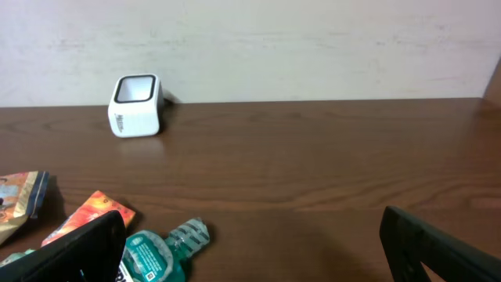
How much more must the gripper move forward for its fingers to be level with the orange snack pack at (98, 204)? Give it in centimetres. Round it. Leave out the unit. 15
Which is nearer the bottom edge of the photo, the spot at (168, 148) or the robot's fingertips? the robot's fingertips
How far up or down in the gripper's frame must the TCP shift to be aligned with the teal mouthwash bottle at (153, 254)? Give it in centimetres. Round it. down 12
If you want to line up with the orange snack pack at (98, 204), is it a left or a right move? left
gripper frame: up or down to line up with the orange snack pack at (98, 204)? down
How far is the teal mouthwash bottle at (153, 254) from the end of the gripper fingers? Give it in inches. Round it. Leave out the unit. 7
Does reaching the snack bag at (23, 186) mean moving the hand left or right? left
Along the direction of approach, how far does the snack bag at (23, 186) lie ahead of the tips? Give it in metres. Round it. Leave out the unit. 0.18
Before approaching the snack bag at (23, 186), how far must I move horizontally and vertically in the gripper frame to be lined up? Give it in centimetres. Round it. left 28; down 11
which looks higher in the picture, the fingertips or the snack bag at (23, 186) the snack bag at (23, 186)
